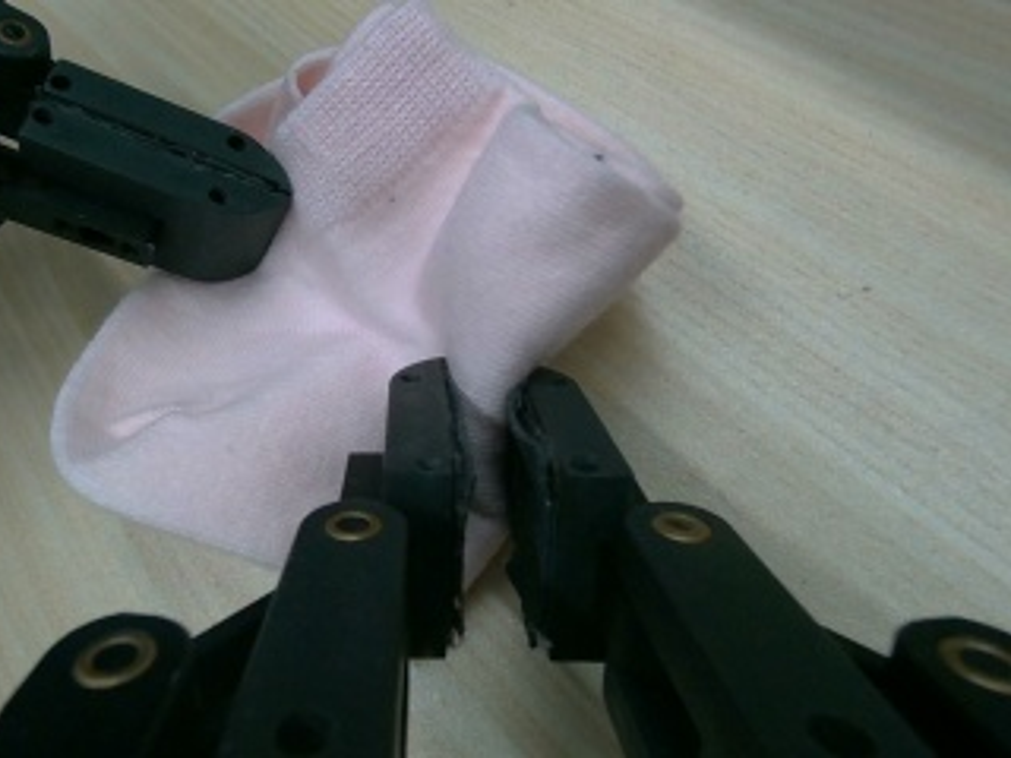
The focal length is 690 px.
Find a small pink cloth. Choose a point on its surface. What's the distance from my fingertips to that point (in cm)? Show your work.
Where the fingertips would meet: pixel (473, 418), depth: about 11.2 cm
Small pink cloth: pixel (481, 219), depth: about 8.5 cm
Ahead = object depth - fingertip depth = 8.5 - 11.2 = -2.7 cm
Right of the fingertips: about -0.1 cm
Down from the fingertips: about -2.6 cm
Total distance = sqrt(ahead^2 + right^2 + down^2) = sqrt((-2.7)^2 + (-0.1)^2 + (-2.6)^2) = 3.7 cm
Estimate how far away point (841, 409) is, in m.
0.10
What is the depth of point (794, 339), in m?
0.11
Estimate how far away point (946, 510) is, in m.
0.10
